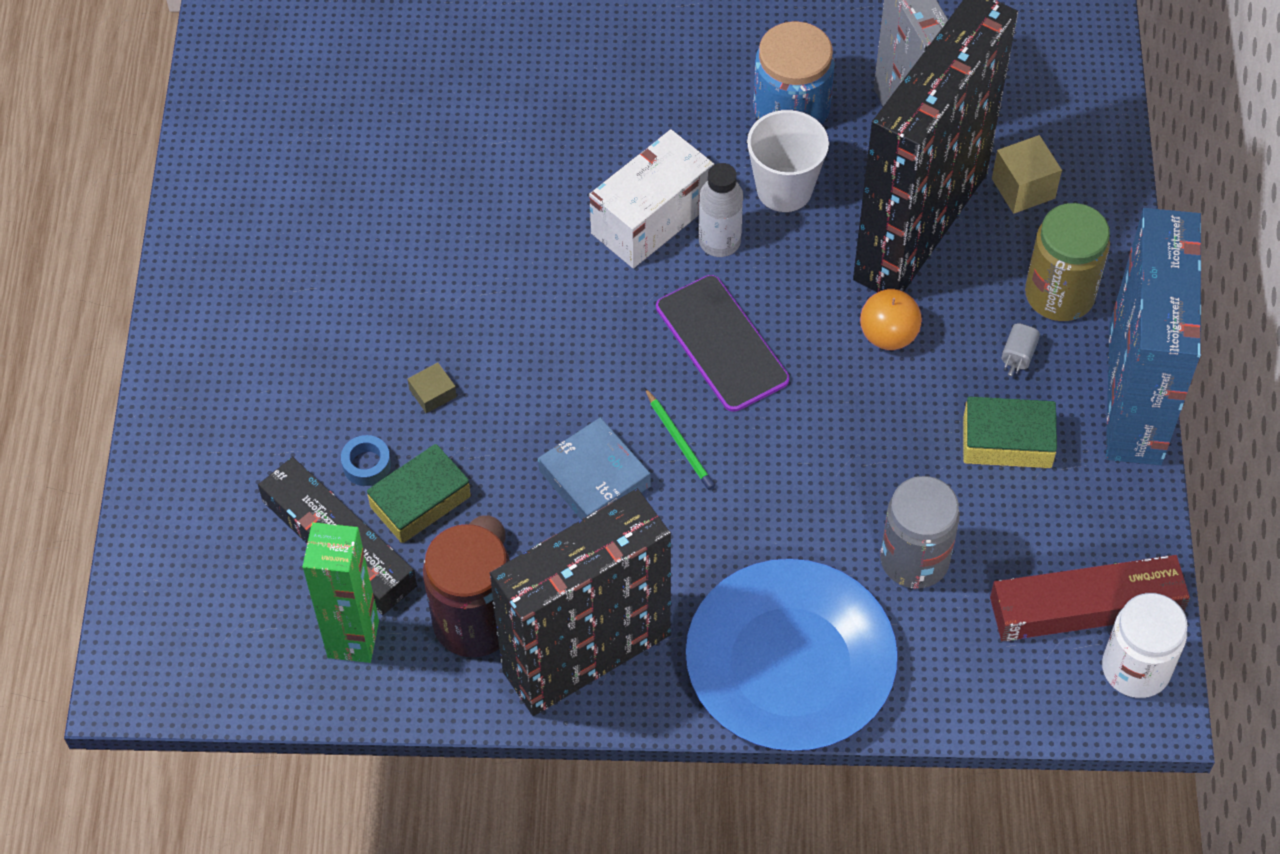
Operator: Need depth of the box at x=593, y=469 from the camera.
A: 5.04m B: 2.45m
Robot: B: 2.45m
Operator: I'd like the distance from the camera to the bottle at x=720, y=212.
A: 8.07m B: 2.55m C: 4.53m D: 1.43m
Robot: B: 2.55m
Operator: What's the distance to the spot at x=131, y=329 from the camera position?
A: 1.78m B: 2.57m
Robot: B: 2.57m
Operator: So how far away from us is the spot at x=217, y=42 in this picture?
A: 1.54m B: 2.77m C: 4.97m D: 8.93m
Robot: B: 2.77m
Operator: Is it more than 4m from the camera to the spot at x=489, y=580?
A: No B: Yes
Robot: A: No
